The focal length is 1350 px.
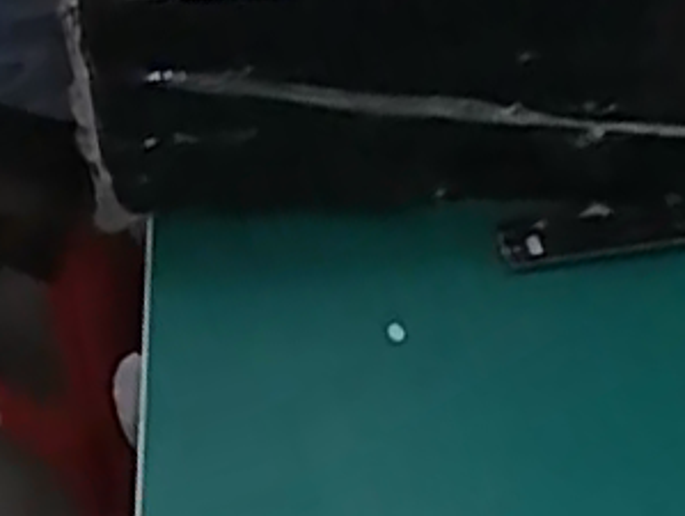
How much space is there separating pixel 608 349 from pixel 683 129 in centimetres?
9.0

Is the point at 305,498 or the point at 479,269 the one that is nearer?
the point at 305,498

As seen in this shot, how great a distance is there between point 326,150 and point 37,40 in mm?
437

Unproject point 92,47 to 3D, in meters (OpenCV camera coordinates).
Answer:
(-0.092, -0.078, 0.495)

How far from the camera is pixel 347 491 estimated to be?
0.455 m

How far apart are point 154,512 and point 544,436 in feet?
0.447

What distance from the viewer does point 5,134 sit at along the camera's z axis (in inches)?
39.11

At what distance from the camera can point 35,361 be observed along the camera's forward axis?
1.137 meters

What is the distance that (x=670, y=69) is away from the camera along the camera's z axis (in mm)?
509

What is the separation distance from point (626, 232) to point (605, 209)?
0.011m

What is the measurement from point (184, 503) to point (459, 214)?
15.9cm

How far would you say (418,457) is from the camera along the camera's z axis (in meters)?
0.464

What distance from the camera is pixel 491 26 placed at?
1.572 ft

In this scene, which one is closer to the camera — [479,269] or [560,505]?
[560,505]

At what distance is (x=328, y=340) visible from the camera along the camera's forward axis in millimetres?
482

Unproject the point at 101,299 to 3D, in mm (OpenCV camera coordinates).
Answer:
(-192, 32, 1070)

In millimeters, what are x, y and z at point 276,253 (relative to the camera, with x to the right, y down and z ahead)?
(-25, -2, 507)

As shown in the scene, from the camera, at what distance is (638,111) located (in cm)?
51.6

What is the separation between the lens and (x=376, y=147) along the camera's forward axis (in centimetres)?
50.5

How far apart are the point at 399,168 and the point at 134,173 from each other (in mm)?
99
